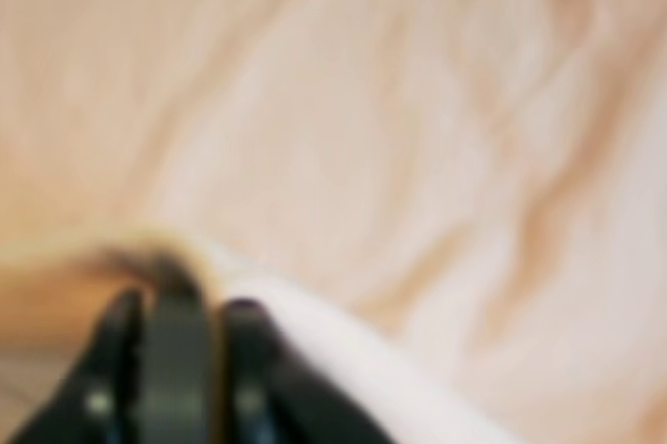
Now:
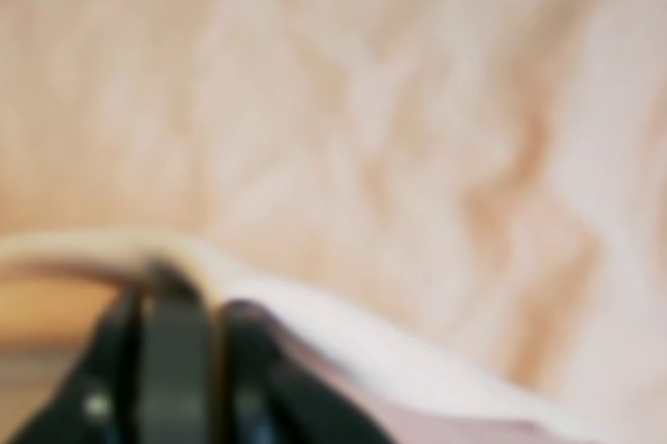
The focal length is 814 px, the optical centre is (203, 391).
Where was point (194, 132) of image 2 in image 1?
out of view
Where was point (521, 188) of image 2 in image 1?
out of view
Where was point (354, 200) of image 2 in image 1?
out of view
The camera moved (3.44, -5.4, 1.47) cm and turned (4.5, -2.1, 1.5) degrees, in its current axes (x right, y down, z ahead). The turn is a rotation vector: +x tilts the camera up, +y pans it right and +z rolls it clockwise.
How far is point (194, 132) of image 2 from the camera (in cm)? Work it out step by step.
In image 1: out of view, so can't triangulate
Estimated depth ≈ 24.7 cm
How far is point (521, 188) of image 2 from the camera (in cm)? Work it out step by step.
In image 1: out of view, so can't triangulate
Estimated depth ≈ 22.0 cm
